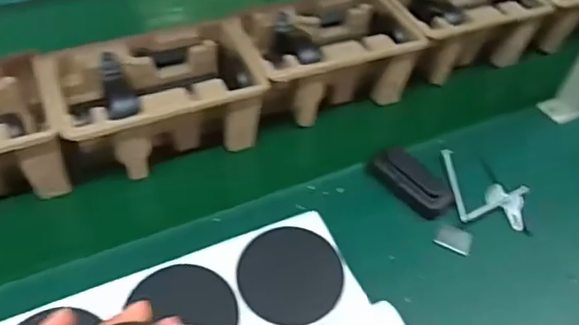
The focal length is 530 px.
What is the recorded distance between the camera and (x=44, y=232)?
64.6 cm

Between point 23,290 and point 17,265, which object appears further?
point 17,265

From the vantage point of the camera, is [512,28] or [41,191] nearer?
[41,191]

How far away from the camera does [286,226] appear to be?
49.7cm

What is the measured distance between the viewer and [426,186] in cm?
61.9

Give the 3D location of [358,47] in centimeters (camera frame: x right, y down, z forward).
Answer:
(8.7, -14.5, 66.4)

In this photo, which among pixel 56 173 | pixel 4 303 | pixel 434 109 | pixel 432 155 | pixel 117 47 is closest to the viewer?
pixel 4 303

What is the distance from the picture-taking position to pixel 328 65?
2.094ft

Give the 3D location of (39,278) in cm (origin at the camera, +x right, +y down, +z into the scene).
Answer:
(-24.0, 11.2, 50.6)

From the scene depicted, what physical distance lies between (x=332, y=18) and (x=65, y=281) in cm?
46.7

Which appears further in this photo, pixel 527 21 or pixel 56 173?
pixel 527 21

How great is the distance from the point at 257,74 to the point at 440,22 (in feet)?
0.94

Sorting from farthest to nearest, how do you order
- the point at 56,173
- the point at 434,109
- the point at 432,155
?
the point at 434,109 → the point at 432,155 → the point at 56,173

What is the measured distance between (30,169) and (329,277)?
336 mm

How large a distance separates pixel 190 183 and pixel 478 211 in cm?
36.6

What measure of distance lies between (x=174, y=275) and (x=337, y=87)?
0.37 m

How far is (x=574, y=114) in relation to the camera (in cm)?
76.4

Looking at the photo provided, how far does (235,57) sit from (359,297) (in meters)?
0.34

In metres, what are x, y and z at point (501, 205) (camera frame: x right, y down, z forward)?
(0.256, 0.052, 0.638)

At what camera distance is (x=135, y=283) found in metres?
0.44

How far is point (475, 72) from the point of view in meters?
0.82

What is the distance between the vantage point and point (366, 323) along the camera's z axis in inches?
18.00

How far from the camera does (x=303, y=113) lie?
0.69 meters
